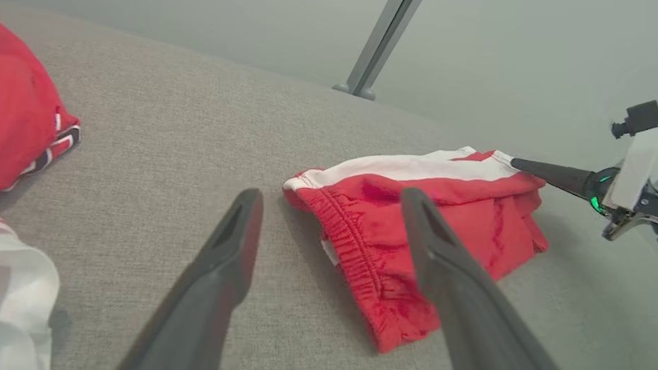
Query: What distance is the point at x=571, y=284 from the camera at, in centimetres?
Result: 35.6 centimetres.
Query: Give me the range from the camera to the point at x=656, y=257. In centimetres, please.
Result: 51.1 centimetres.
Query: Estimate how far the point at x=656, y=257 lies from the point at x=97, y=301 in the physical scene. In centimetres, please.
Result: 69.4 centimetres.
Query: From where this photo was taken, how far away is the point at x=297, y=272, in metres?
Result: 0.235 metres.
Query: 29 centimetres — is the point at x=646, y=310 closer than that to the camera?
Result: No.
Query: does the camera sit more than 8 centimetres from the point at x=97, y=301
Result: Yes.
